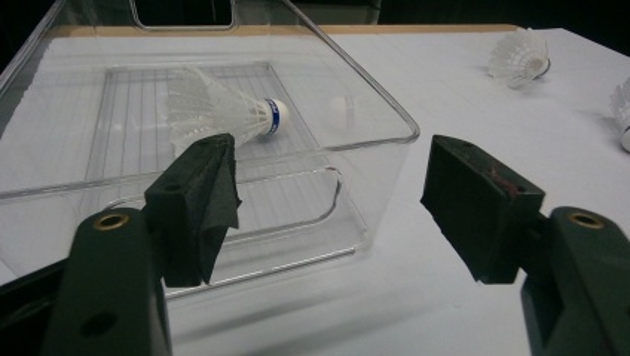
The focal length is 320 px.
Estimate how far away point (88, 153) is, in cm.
21.4
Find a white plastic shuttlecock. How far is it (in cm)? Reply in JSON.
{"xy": [519, 55], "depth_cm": 38.8}
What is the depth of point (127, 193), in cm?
9.3
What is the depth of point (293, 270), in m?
0.166
